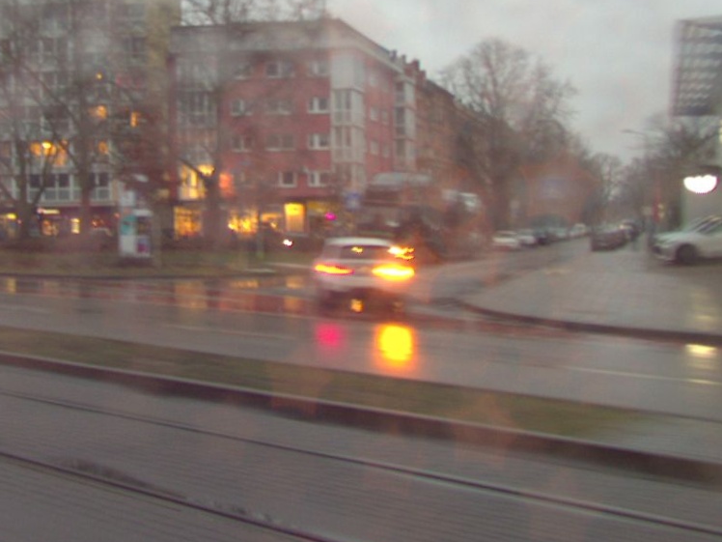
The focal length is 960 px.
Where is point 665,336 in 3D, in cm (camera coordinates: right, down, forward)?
(444, 94, 1612)

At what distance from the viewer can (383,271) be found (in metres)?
19.5

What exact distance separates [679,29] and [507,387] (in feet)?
79.6

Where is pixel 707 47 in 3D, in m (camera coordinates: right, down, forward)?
(10.80, -7.06, 34.10)

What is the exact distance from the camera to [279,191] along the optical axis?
1758 inches

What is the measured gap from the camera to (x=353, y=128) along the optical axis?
77.4 meters

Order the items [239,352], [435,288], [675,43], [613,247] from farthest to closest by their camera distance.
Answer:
[613,247] → [675,43] → [435,288] → [239,352]

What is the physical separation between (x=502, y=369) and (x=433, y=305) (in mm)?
8188

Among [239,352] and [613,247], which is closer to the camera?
[239,352]

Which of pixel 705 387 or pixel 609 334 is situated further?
pixel 609 334

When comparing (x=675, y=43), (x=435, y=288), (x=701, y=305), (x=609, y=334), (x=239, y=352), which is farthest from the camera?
(x=675, y=43)

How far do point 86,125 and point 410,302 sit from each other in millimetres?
41755

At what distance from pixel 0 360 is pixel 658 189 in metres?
74.7

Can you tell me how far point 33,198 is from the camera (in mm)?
74279

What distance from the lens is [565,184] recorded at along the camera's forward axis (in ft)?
112

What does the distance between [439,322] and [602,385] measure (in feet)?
29.2

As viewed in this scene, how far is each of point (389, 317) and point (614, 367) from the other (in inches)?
292

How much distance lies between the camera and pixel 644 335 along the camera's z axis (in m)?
16.4

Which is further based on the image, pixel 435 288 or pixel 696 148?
pixel 696 148

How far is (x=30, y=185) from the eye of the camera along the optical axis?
203 feet

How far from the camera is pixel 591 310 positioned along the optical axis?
20.8m

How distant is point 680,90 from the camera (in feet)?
150

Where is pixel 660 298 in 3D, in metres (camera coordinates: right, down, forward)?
(6.38, 0.53, 23.48)
